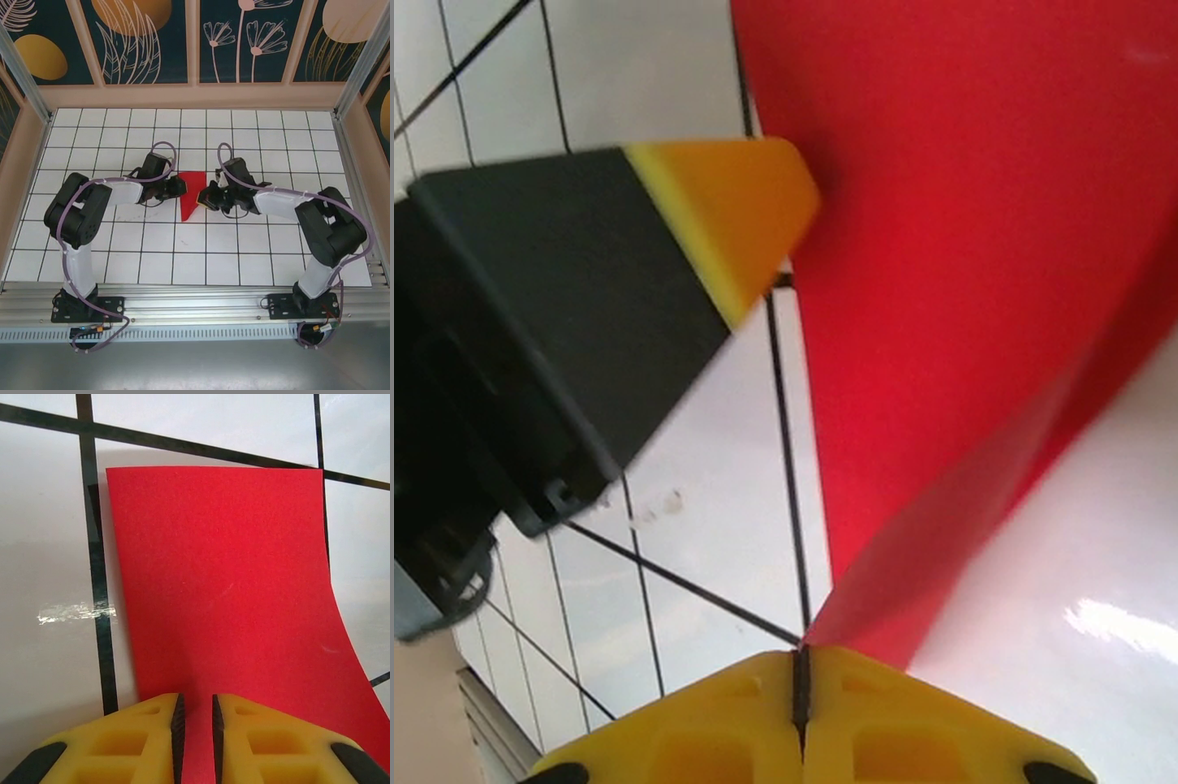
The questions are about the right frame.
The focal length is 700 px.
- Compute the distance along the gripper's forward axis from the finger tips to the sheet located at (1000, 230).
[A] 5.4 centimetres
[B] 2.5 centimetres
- [A]
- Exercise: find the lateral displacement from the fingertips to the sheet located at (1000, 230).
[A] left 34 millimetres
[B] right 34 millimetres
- [B]
